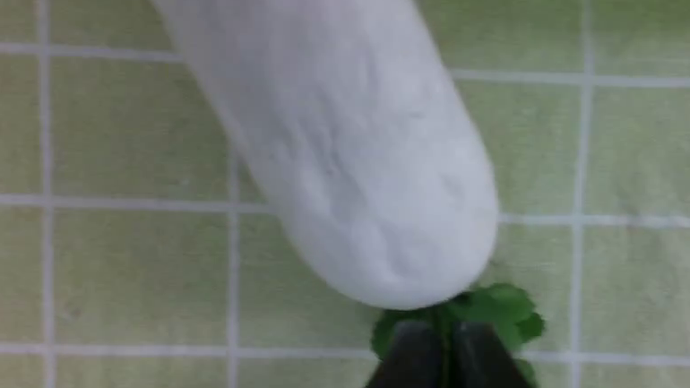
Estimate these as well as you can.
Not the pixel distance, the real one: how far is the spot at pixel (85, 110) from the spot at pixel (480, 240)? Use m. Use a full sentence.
The 3D distance between the spot at pixel (85, 110) and the spot at pixel (480, 240) comes to 0.109 m.
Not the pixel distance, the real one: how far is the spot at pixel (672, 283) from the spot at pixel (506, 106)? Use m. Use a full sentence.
The 3D distance between the spot at pixel (672, 283) and the spot at pixel (506, 106) comes to 0.069 m.
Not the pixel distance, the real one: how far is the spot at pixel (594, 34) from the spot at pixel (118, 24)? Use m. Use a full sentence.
The 3D distance between the spot at pixel (594, 34) and the spot at pixel (118, 24) comes to 0.126 m.
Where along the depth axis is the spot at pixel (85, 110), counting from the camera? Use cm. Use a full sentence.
Looking through the camera, the spot at pixel (85, 110) is about 21.9 cm away.
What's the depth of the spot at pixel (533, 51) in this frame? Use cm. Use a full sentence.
The distance between the lens and the spot at pixel (533, 51) is 21.6 cm.
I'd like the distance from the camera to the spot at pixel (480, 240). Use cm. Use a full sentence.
The distance from the camera to the spot at pixel (480, 240) is 18.5 cm.
